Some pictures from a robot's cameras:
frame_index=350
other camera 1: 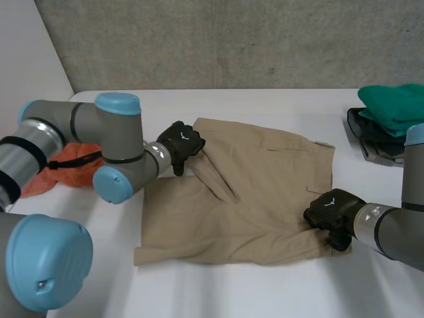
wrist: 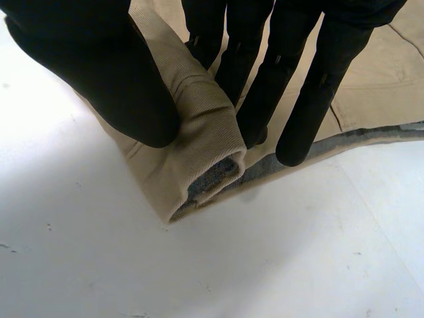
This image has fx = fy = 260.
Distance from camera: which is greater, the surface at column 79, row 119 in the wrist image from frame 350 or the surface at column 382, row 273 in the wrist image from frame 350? The surface at column 382, row 273 in the wrist image from frame 350
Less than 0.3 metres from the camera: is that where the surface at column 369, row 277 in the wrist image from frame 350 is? Yes
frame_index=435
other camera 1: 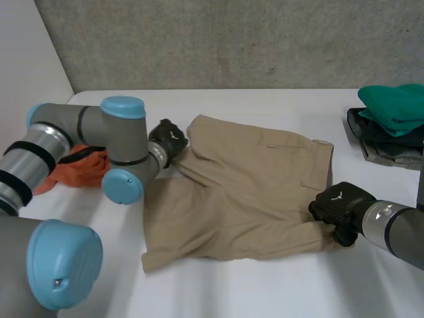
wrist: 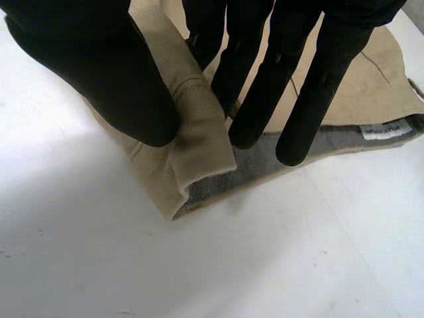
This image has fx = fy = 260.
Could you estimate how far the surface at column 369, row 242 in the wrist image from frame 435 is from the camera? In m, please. ~0.219 metres
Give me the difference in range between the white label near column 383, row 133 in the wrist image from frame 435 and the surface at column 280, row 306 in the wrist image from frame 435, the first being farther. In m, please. ~0.130 metres
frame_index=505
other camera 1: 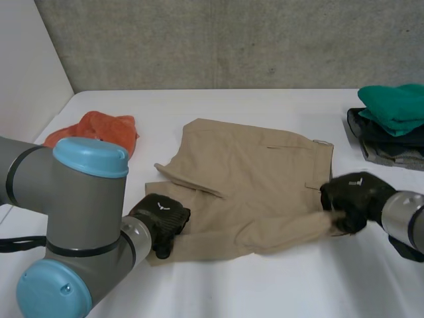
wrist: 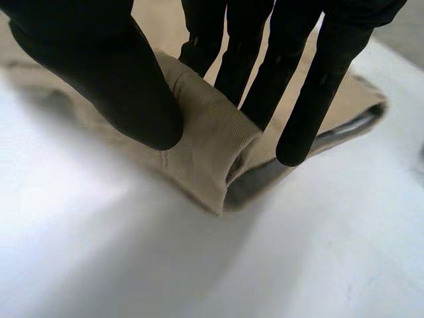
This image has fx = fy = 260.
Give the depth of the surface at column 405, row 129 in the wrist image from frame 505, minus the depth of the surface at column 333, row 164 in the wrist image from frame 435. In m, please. 0.134 metres
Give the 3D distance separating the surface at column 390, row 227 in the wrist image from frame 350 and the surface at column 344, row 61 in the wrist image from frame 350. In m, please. ~0.143 metres
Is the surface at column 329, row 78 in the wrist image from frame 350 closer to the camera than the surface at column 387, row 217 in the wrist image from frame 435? Yes
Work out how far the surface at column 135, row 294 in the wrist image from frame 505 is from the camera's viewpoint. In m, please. ~0.149 metres
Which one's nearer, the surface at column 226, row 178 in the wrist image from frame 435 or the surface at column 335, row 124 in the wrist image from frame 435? The surface at column 226, row 178 in the wrist image from frame 435
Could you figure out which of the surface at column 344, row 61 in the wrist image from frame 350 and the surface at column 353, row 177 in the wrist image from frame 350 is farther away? The surface at column 353, row 177 in the wrist image from frame 350
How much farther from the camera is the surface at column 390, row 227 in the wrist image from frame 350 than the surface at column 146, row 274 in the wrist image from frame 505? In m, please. 0.038 metres
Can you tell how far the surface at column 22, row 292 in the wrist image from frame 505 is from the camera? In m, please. ~0.136 metres
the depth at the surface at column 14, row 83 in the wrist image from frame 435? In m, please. ~0.147 metres
